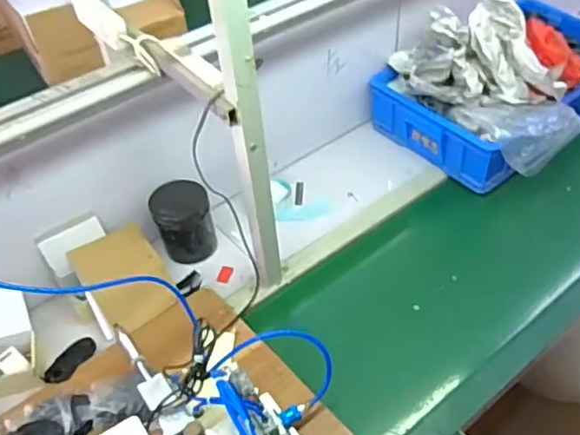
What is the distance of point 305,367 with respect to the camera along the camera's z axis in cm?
113.5

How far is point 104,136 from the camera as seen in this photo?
111.0 cm

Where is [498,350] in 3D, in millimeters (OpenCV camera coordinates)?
(396, 251, 1046)

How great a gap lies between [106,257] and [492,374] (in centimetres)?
78.4

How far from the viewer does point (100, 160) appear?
1133 mm

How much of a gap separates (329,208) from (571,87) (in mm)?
647

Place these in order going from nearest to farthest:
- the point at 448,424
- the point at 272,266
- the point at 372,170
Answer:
the point at 448,424
the point at 272,266
the point at 372,170

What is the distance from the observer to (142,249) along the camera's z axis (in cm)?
119.3

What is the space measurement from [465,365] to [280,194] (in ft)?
1.838

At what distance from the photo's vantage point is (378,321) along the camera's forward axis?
1.148 meters

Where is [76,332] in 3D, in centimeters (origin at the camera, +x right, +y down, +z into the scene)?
(-40.8, 22.5, 113.2)

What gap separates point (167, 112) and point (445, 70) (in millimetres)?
647

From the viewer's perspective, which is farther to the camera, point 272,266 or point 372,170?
point 372,170

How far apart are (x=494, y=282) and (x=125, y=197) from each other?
0.771 m

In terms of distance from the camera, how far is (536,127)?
1.225 m

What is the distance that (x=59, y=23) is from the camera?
169.6 cm

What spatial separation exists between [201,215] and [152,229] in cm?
12.6

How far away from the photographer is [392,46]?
148.1 cm

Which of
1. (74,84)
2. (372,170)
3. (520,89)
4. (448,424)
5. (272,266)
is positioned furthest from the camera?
(372,170)

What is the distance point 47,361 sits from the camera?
1.112 metres

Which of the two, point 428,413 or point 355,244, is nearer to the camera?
point 428,413

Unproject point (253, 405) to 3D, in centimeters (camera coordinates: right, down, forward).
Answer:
(-5.5, 29.1, 87.3)

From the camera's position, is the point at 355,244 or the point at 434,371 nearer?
the point at 434,371
